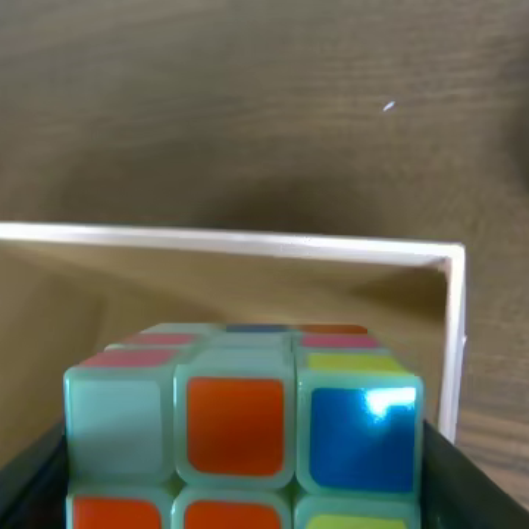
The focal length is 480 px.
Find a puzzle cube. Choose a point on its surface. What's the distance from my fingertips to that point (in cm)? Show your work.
Where the fingertips would meet: at (221, 437), depth ≈ 9.5 cm
Puzzle cube: at (207, 507), depth ≈ 7.4 cm
Forward = object depth - fingertip depth = 7.4 - 9.5 = -2.1 cm
Right of the fingertips ≈ -0.2 cm
Down from the fingertips ≈ 0.3 cm
Total distance = sqrt(forward^2 + right^2 + down^2) = sqrt((-2.1)^2 + (-0.2)^2 + 0.3^2) = 2.1 cm
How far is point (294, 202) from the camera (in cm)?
24.6
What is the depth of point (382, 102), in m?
0.24
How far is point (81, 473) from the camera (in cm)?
7.6
